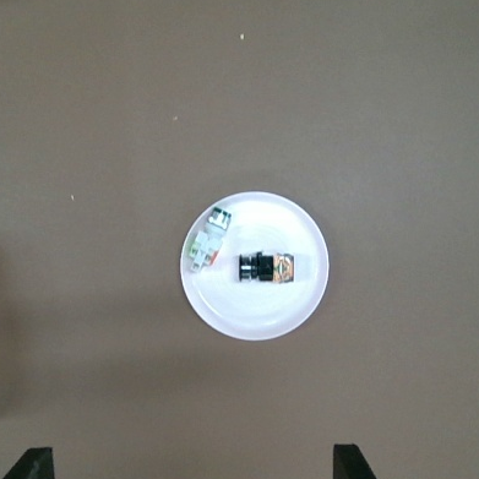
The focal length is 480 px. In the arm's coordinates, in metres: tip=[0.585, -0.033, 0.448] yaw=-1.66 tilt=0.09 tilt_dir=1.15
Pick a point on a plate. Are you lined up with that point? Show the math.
Plate: at (248, 310)
Spot straight below the gripper: (244, 298)
Error right in the image: about 0.005 m
Error up in the image: about -0.016 m
Image right, in the arm's axes = (cos(yaw), sin(yaw)) = (cos(-1.66), sin(-1.66)) = (-0.089, -0.996)
Image up, in the arm's axes = (-sin(yaw), cos(yaw)) = (0.996, -0.089)
Move = error right * image right + error up * image up = 0.005 * (-0.089, -0.996) + (-0.016) * (0.996, -0.089) = (-0.016, -0.004) m
Goal = tip + move = (0.585, -0.033) + (-0.016, -0.004) = (0.569, -0.037) m
Distance to move = sqrt((-0.016)^2 + (-0.004)^2) = 0.016 m
Lined up (within 0.02 m)? 0.016 < 0.02, so yes
